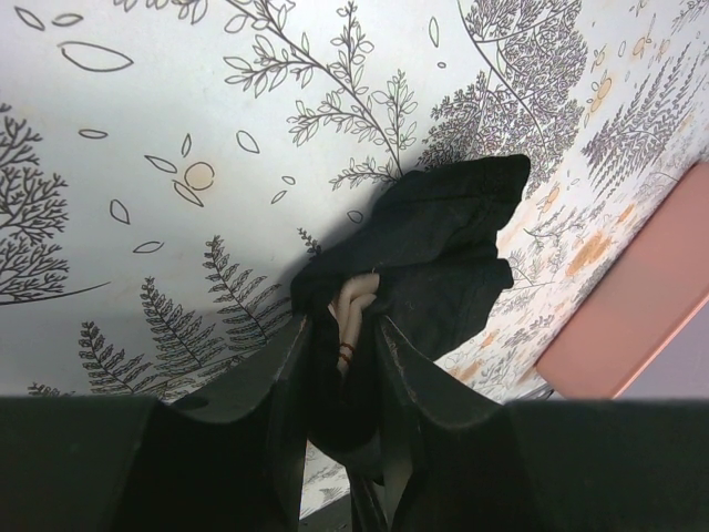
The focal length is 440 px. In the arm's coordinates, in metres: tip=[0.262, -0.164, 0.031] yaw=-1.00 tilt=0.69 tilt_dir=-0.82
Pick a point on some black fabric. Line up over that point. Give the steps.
Black fabric: pixel (427, 238)
Where the gripper would land: (341, 322)
Error right in the picture ≈ 0.036 m
Error up in the picture ≈ 0.019 m
Picture right, in the arm's axes = (cos(yaw), sin(yaw)) = (cos(-1.00), sin(-1.00)) = (0.540, -0.841)
Picture up, in the arm's axes = (-sin(yaw), cos(yaw)) = (0.841, 0.540)
Move = error right · picture right + error up · picture up = 0.036 · (0.540, -0.841) + 0.019 · (0.841, 0.540) = (0.035, -0.020) m
Goal = tip + move = (0.262, -0.164) + (0.035, -0.020) = (0.297, -0.184) m
Length of the move = √(0.035² + (-0.020)²) = 0.040 m
Lined up before the move (within 0.02 m)? 0.040 ≥ 0.02, so no
